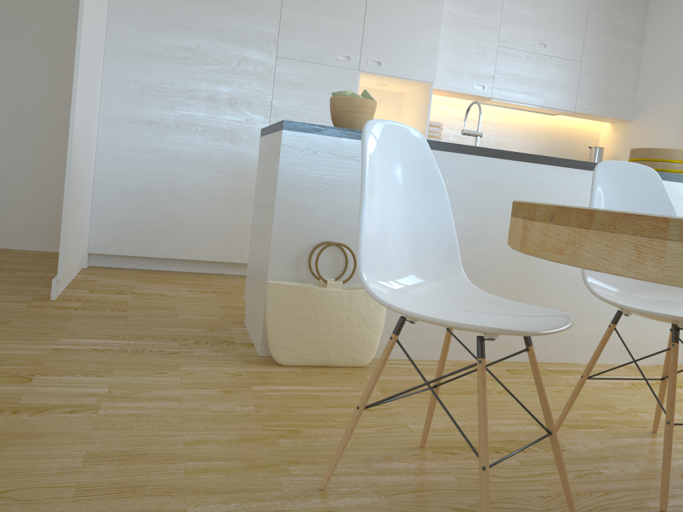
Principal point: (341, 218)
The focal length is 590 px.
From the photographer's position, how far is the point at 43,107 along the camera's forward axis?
4242mm

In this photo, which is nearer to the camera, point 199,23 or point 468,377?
point 468,377

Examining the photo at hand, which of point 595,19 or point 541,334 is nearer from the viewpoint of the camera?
point 541,334

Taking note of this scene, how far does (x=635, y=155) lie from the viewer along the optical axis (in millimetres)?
3172

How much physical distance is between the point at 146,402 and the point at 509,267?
1643 mm

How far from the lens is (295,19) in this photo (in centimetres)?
409

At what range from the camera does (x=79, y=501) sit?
4.08 ft

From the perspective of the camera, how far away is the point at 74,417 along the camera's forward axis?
164 cm

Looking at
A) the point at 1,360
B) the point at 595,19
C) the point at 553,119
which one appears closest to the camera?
the point at 1,360

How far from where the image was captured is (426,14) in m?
4.35

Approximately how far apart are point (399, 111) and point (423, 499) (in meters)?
3.91

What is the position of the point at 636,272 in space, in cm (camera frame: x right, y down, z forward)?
(30, 5, 60)

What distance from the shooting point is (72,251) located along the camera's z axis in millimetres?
3197

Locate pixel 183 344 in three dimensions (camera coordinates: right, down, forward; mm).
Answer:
(-650, 516, 2423)

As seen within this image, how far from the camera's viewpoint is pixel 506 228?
2640mm

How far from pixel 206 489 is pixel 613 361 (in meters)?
2.23

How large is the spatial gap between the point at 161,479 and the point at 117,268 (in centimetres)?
283

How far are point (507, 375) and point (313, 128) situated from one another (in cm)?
131

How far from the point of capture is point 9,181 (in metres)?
4.22

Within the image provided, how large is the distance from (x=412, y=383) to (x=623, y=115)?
3937 millimetres

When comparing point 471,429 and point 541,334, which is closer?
point 541,334

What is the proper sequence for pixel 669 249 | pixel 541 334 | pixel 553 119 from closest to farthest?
pixel 669 249 → pixel 541 334 → pixel 553 119

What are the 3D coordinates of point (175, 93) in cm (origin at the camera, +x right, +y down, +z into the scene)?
(-110, -83, 391)
